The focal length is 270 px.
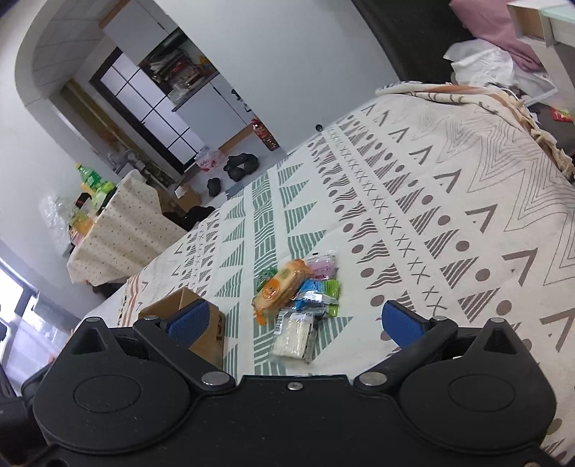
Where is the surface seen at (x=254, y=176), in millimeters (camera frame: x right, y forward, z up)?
(-287, 1853, 419)

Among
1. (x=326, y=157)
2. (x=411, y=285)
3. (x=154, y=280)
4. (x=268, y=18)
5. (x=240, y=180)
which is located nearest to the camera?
(x=411, y=285)

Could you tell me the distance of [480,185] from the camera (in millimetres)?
278

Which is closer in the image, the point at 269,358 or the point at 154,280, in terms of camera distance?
the point at 269,358

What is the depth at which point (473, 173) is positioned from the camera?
29.4 centimetres

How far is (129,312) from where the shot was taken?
72.0 cm

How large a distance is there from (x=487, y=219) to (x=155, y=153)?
354.9cm

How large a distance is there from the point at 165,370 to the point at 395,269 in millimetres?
290

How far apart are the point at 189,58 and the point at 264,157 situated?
1.718m

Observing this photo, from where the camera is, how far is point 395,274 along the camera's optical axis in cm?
29.9

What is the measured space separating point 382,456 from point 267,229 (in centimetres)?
49.5

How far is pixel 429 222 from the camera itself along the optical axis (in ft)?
1.001

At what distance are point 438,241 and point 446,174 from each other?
11.1 centimetres

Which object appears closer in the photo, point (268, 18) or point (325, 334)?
point (325, 334)

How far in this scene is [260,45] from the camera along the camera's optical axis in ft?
3.812

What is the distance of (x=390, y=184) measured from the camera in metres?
0.384

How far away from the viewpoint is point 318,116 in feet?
4.905

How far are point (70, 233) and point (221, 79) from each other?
1.946 metres

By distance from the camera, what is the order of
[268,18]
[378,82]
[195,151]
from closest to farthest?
1. [268,18]
2. [378,82]
3. [195,151]

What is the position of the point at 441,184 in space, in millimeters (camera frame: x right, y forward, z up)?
(200, 322, 70)

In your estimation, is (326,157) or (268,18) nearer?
(326,157)

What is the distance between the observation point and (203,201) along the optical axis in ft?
7.047

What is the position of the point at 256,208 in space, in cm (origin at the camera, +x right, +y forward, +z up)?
(-8.8, 60.6, 6.3)
